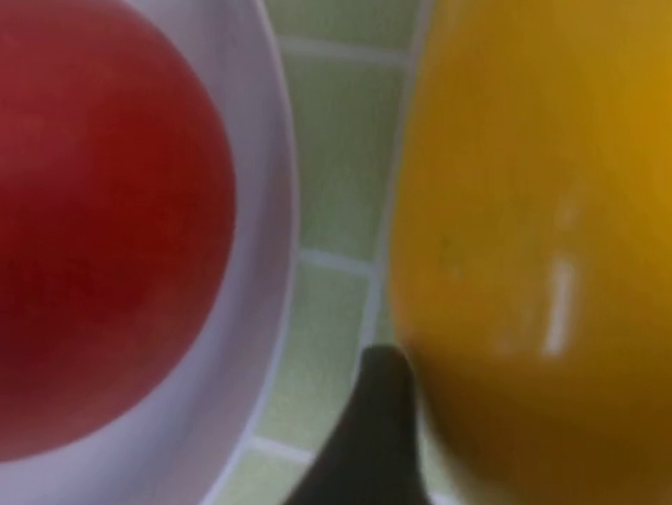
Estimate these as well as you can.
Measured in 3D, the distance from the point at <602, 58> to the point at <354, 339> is 3.7 inches.
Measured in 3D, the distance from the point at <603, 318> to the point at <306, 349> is 3.7 inches.
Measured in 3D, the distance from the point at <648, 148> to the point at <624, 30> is 0.5 inches.
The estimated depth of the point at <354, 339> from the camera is 6.9 inches.
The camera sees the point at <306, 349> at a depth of 7.2 inches.
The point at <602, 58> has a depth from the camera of 3.7 inches.
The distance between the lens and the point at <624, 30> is 3.7 inches.
